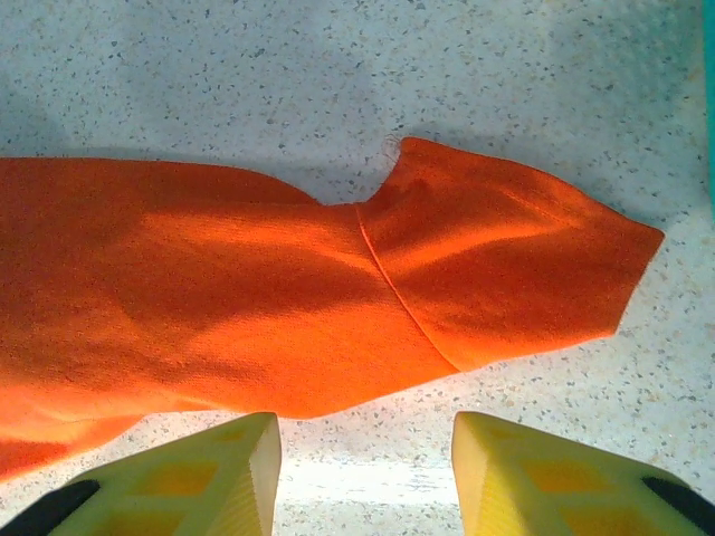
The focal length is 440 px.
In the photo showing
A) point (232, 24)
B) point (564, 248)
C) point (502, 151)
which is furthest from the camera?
point (232, 24)

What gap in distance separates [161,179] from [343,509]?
23.2cm

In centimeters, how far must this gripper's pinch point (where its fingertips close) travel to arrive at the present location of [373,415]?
17.6

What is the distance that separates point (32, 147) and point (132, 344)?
19.2 centimetres

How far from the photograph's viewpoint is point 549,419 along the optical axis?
0.240 m

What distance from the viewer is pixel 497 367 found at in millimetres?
245

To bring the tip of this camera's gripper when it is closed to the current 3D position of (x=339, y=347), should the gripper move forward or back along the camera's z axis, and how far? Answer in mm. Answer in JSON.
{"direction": "forward", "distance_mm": 136}

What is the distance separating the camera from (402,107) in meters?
0.254

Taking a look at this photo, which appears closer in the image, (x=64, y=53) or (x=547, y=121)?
(x=547, y=121)

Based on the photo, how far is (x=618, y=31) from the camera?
0.228 meters

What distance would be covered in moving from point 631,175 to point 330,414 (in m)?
0.216

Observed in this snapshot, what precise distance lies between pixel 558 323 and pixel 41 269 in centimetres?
27.8

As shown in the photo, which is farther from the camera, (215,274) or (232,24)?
(232,24)

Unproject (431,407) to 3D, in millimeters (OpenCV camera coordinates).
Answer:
(42, 78, 254)

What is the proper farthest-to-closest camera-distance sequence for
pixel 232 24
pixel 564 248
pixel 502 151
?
pixel 232 24
pixel 502 151
pixel 564 248

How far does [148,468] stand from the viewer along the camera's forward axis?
68 millimetres

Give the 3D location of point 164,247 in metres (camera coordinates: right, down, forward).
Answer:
(-0.105, -0.014, 0.235)

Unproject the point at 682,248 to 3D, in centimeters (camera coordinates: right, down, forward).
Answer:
(16.7, -1.2, 22.4)

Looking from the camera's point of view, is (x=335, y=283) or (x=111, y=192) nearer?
(x=335, y=283)

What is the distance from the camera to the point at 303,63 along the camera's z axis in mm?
266

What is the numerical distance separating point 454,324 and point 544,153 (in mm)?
107

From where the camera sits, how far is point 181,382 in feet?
0.747

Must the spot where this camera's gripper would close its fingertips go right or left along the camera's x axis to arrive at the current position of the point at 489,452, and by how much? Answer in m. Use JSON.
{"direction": "right", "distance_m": 0.020}

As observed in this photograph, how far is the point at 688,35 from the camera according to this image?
221mm

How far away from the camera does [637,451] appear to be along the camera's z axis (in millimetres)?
231

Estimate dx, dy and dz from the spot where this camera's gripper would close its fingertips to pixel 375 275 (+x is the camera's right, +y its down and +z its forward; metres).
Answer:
(0.007, -0.033, 0.130)

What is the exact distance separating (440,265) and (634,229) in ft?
0.324
